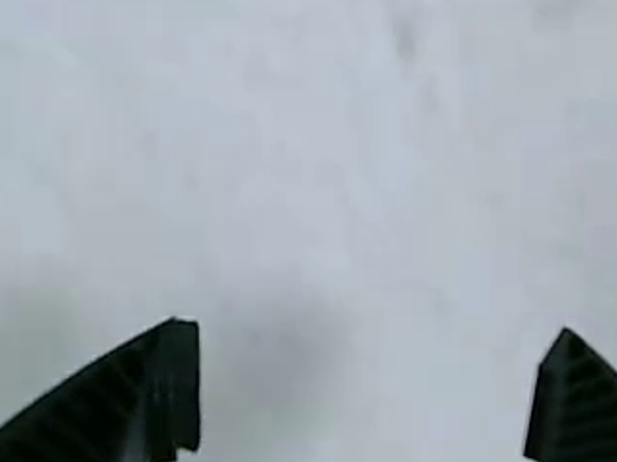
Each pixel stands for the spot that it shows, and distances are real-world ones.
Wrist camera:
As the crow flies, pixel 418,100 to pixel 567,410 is 0.095 metres.
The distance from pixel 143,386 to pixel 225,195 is 0.080 metres.
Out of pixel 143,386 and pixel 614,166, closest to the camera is pixel 143,386.
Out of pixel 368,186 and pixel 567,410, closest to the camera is pixel 567,410.
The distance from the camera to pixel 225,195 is 0.189 metres.
